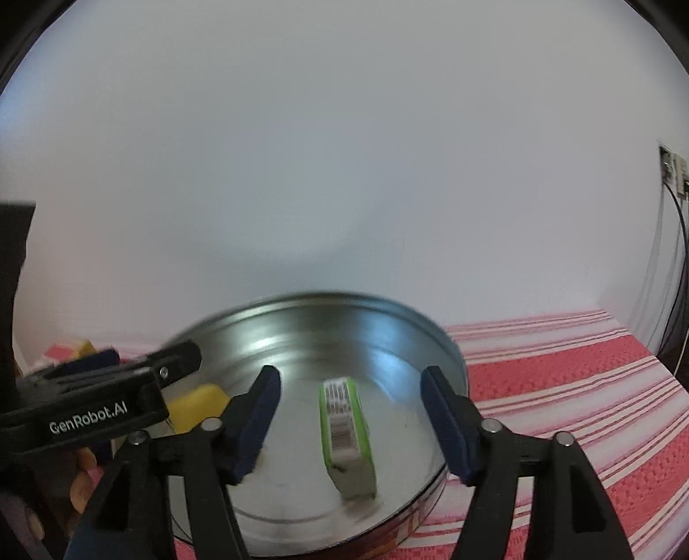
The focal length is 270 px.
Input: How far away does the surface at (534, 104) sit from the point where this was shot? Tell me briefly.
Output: 193 mm or so.
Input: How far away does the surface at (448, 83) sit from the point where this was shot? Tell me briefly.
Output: 205 mm or so.
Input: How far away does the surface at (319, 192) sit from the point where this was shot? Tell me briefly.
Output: 268 mm or so.
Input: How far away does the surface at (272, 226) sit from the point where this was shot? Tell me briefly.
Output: 286 mm or so.
